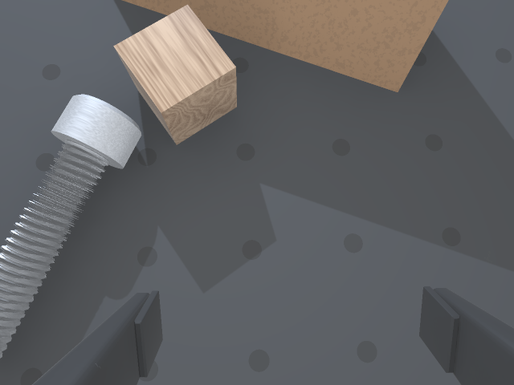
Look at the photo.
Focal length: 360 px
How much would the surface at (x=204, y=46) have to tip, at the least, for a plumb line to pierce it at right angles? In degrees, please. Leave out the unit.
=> 0
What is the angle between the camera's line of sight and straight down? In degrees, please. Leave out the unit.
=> 13
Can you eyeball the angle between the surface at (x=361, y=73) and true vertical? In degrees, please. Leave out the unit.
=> 33
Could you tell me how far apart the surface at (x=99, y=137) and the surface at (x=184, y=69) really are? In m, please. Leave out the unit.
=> 0.042
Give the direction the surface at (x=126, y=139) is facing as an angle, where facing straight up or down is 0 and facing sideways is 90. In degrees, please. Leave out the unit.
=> 70
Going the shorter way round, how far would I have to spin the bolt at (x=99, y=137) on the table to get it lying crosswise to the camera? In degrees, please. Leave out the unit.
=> 67
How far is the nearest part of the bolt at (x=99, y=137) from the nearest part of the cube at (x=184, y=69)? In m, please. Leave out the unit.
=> 0.010
